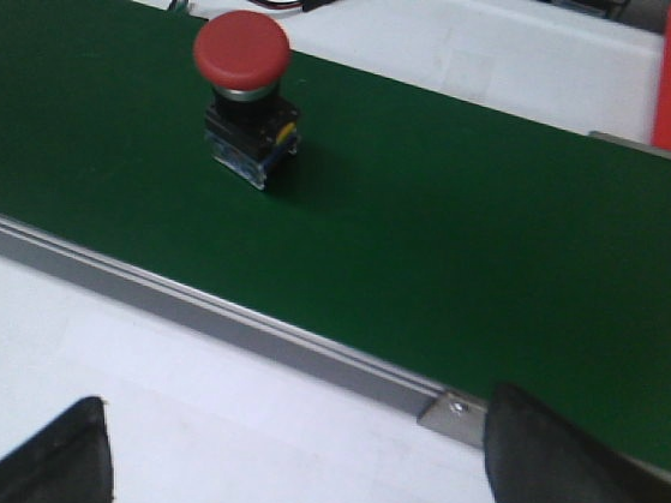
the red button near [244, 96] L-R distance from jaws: 23mm to the left.
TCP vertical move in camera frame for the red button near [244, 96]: Up.
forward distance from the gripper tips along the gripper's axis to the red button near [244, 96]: 140mm.
